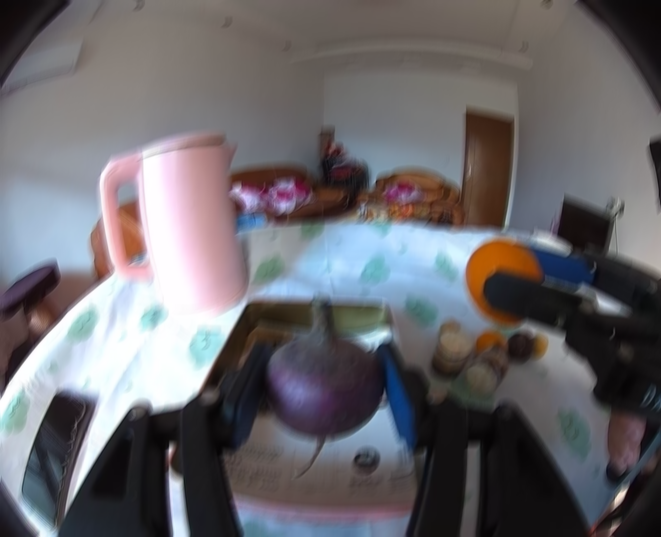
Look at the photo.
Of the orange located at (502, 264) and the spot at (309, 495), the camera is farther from the spot at (309, 495).
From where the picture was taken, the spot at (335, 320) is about 11 inches away.
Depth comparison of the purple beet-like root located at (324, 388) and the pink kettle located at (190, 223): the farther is the pink kettle.
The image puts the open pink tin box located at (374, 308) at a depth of 10 inches.
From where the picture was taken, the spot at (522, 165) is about 108 inches away.
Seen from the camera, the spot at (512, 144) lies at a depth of 112 inches.
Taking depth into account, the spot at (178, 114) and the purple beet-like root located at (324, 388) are 114 inches apart.
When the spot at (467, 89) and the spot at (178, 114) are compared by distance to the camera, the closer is the spot at (178, 114).
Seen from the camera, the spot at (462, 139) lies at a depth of 127 inches.
